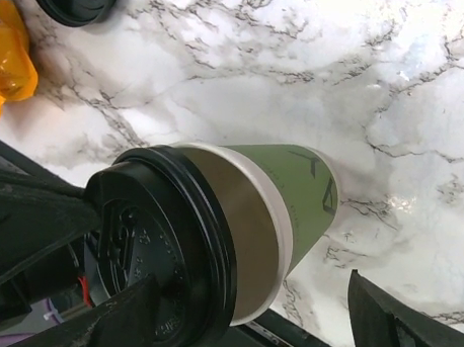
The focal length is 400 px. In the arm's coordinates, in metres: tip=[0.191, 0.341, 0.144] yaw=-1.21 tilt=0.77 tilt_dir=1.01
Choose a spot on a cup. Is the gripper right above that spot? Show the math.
Cup: pixel (277, 190)
Going straight down, the gripper lands at: (277, 270)
Offset right in the image ~ -0.008 m
Offset up in the image ~ 0.031 m
Image right, in the arm's axes = (cos(yaw), sin(yaw)) = (cos(-1.21), sin(-1.21)) = (0.353, -0.936)
Image up, in the arm's axes = (-sin(yaw), cos(yaw)) = (0.936, 0.353)
Move = offset right * image right + offset up * image up = -0.008 * (0.353, -0.936) + 0.031 * (0.936, 0.353) = (0.026, 0.018) m
Goal = tip + move = (0.191, 0.341) + (0.026, 0.018) = (0.217, 0.359) m
Length of the move = sqrt(0.026**2 + 0.018**2) = 0.032 m
Lined up (within 0.02 m)? 0.032 >= 0.02, so no
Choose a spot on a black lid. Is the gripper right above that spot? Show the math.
Black lid: pixel (76, 8)
Going straight down, the gripper lands at: (277, 270)
Offset right in the image ~ -0.238 m
Offset up in the image ~ 0.150 m
Image right, in the arm's axes = (cos(yaw), sin(yaw)) = (cos(-1.21), sin(-1.21)) = (0.353, -0.936)
Image up, in the arm's axes = (-sin(yaw), cos(yaw)) = (0.936, 0.353)
Move = offset right * image right + offset up * image up = -0.238 * (0.353, -0.936) + 0.150 * (0.936, 0.353) = (0.056, 0.276) m
Goal = tip + move = (0.191, 0.341) + (0.056, 0.276) = (0.247, 0.617) m
Length of the move = sqrt(0.056**2 + 0.276**2) = 0.282 m
Lined up (within 0.02 m)? 0.282 >= 0.02, so no
